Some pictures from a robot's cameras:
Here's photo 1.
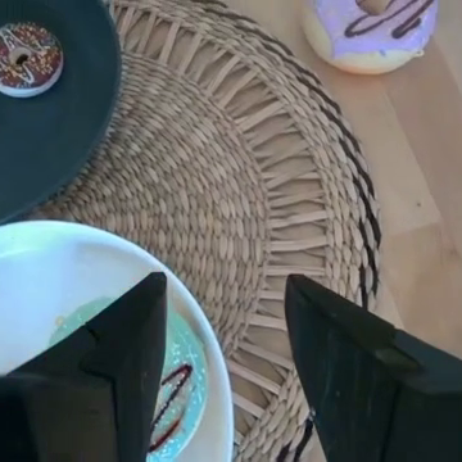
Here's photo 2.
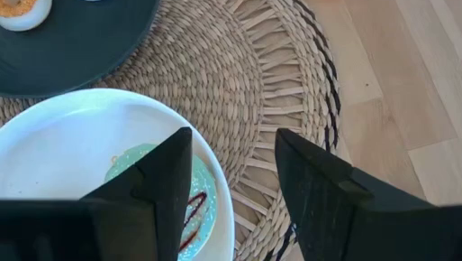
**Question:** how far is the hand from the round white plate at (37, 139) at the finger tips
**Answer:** ~7.4 in.

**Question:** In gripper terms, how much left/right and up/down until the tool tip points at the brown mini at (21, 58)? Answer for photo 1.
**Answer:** Left 4.5 in, up 2.5 in.

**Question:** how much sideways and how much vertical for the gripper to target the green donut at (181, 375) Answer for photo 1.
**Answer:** Left 0.6 in, down 3.0 in.

